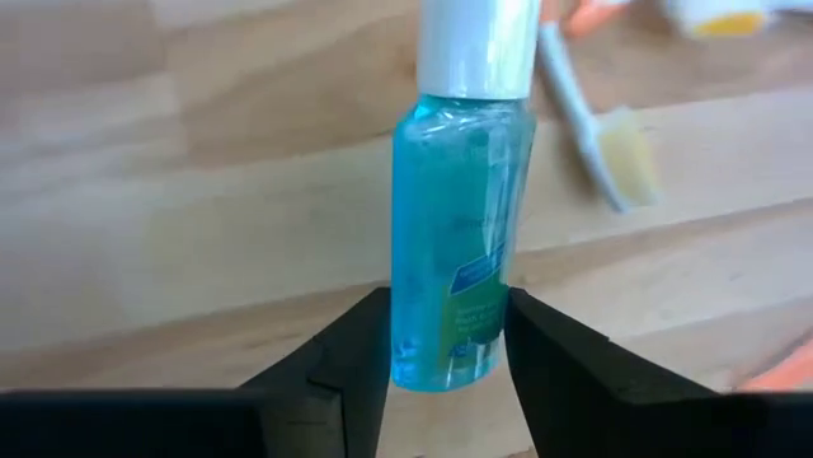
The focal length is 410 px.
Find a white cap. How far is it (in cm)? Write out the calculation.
Position in the image: (478, 48)
Opposite edges: (419, 49), (535, 49)
Span in the image = 535 - 419 = 116 px
Physical span: about 2.3 cm
Distance from the camera = focal length * physical span / span in the image = 410 * 2.3 / 116 = 8.1 cm
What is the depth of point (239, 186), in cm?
11.8
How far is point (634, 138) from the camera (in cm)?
13.0
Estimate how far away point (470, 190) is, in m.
0.08
